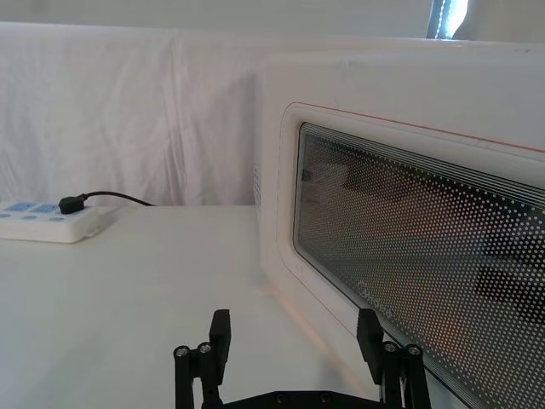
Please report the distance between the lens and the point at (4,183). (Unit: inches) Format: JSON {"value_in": 24.9}
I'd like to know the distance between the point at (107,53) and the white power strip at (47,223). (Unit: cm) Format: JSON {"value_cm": 31.1}
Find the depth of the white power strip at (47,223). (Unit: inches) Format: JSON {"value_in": 18.4}
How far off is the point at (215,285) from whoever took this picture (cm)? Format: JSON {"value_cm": 39.3}
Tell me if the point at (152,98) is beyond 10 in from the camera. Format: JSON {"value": true}
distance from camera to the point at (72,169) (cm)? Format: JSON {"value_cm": 63.7}
